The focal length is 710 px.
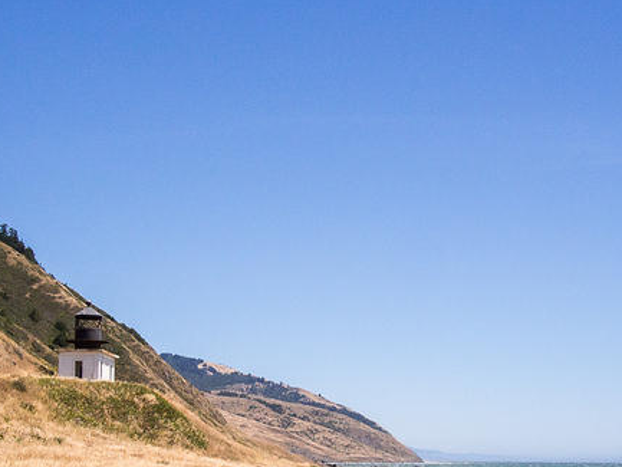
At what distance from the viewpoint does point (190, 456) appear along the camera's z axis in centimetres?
5168

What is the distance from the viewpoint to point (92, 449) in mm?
42544

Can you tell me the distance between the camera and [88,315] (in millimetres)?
67266

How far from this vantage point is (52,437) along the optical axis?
43749 millimetres

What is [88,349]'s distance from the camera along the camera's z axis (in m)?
65.5

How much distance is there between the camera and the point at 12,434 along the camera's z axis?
41412 millimetres

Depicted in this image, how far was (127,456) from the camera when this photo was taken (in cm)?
4290

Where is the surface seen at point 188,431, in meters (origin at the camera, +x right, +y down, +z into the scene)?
(-10.86, 17.71, 60.64)

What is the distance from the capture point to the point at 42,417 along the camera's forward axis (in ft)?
170

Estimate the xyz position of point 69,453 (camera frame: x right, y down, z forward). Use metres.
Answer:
(-14.11, 12.86, 39.26)

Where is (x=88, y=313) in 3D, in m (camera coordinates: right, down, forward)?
(-21.66, 8.02, 67.53)

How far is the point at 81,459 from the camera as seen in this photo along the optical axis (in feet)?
124
